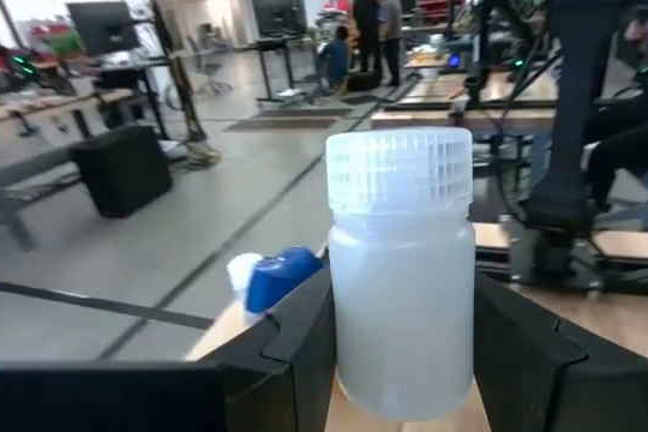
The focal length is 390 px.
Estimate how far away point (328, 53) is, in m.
5.071
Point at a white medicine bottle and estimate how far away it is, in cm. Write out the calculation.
Pixel: (401, 238)
Edge pixels: (333, 276), (473, 272)
Span in the image = sqrt((473 - 333)^2 + (276 - 272)^2) = 140 px
True span: about 3.3 cm
Distance = focal length * true span / span in the image = 390 * 3.3 / 140 = 9.2 cm
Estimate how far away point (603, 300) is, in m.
0.555
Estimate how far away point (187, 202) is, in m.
3.060
